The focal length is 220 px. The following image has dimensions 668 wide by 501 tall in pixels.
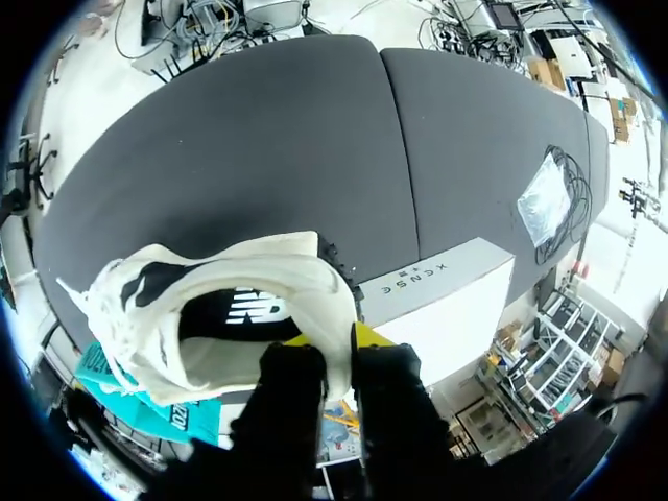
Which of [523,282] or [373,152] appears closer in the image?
[373,152]

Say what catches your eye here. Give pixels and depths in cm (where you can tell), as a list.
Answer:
- sneaker (210, 303)
- white shoebox (449, 303): 29.9 cm

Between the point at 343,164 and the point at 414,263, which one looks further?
the point at 414,263

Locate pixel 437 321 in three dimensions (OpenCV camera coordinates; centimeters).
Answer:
(15.9, 12.1, 31.0)

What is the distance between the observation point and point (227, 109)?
0.756ft

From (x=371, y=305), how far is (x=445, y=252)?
183mm

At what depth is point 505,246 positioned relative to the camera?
0.428 metres

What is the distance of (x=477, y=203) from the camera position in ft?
1.195

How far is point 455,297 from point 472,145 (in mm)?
275

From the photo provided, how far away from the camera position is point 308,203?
11.98 inches

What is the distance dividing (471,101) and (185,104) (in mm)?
481

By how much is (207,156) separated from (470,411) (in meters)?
5.619

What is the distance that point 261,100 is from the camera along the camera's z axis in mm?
238

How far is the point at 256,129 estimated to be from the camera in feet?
0.827

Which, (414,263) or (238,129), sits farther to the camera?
(414,263)

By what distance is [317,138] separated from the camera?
27.5 cm

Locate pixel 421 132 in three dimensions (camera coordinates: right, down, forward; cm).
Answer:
(13.1, -18.0, 29.7)

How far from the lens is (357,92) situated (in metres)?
0.259
